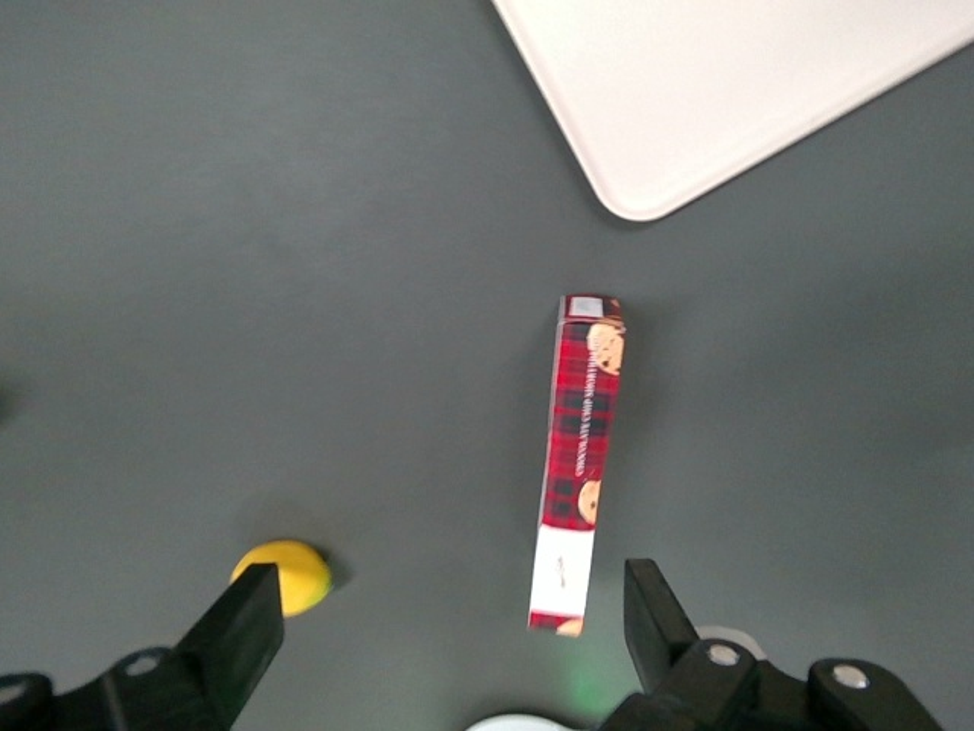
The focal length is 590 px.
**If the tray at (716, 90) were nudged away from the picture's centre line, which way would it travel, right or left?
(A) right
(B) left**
(A)

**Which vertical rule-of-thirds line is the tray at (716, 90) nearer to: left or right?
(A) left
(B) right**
(B)

